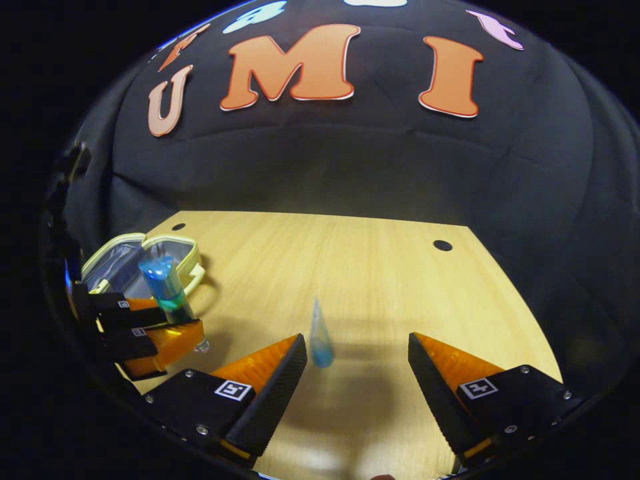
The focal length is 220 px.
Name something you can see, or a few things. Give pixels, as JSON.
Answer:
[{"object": "bottle", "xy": [163, 285]}, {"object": "tube", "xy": [321, 337]}, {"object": "suitcase", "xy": [125, 257]}]

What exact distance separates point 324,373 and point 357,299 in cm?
15.7

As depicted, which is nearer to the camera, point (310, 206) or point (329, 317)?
point (329, 317)

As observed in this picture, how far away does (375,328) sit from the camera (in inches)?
11.50

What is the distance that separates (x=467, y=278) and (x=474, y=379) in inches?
14.90

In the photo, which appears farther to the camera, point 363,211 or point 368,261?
point 363,211

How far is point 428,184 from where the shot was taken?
0.515 meters

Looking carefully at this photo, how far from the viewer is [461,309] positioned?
0.294 m

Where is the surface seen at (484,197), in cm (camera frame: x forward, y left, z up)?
(49.1, -47.7, 15.0)

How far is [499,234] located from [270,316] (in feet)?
2.417

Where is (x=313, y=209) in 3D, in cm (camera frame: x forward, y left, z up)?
(64.6, 2.1, 10.3)

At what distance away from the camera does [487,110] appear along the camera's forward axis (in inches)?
12.96

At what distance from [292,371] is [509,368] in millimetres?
316

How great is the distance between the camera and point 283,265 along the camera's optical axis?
44.5 cm

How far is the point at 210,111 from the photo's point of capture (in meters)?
0.460

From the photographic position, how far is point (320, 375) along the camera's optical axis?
228 millimetres

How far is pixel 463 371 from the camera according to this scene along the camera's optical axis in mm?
73

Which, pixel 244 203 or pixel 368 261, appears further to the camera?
pixel 244 203
